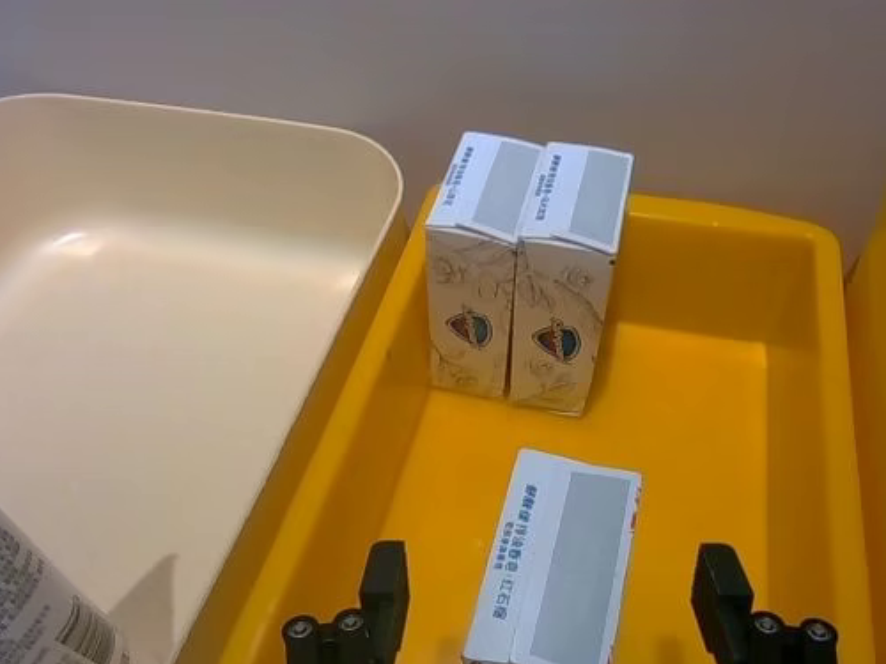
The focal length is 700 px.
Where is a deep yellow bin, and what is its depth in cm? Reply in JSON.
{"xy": [722, 388], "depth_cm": 33.6}
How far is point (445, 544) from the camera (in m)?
0.293
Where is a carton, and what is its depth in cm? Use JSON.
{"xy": [575, 204], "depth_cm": 25.5}
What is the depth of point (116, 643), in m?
0.223
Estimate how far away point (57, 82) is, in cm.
35.3
